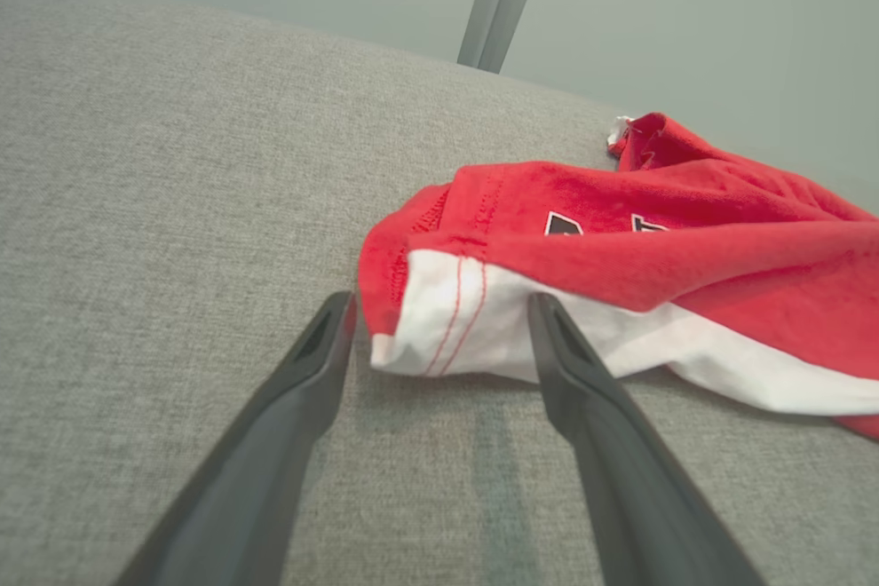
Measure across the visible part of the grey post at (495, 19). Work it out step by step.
True size ≈ 6.8 cm
Endpoints: (470, 12), (517, 25)
Apparent size = sqrt((517 - 470)^2 + (25 - 12)^2) = 49 px
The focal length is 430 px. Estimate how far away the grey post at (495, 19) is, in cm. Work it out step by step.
Depth = focal length * true size / apparent size = 430 * 6.8 / 49 = 59.7 cm
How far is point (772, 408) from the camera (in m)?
0.138
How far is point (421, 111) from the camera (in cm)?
22.6
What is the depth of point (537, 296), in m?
0.101
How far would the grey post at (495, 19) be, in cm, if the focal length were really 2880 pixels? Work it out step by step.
Depth = focal length * true size / apparent size = 2880 * 6.8 / 49 = 399.7 cm
